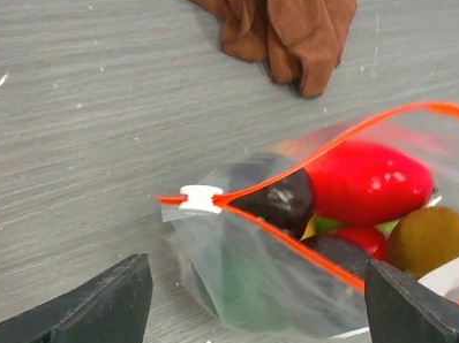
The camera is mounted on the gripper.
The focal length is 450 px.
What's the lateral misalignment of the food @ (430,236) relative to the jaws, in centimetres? 10.5 cm to the right
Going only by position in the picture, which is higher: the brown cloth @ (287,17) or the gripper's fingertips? the brown cloth @ (287,17)
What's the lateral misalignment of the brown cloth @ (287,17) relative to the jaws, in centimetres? 2.5 cm to the right
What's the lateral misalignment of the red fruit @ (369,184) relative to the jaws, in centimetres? 6.9 cm to the right
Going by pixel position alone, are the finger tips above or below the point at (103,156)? below
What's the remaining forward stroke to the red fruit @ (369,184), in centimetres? 11.6 cm
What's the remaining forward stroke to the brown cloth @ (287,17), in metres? 0.352 m
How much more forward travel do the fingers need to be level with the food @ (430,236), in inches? 3.3 in
